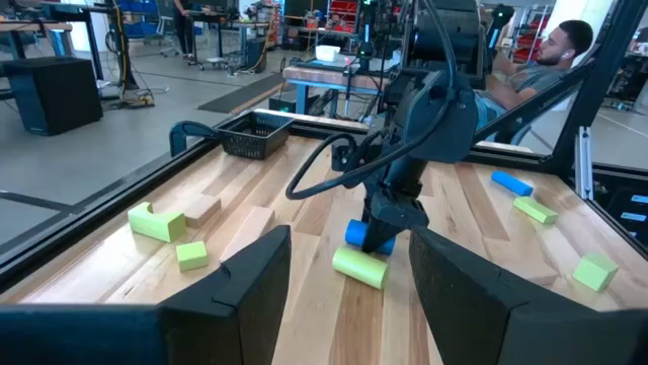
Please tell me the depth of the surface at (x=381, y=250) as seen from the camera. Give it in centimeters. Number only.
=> 42.0
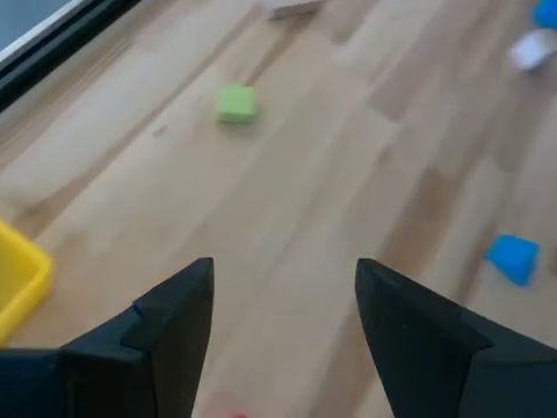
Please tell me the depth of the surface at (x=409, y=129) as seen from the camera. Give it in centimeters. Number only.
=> 38.4
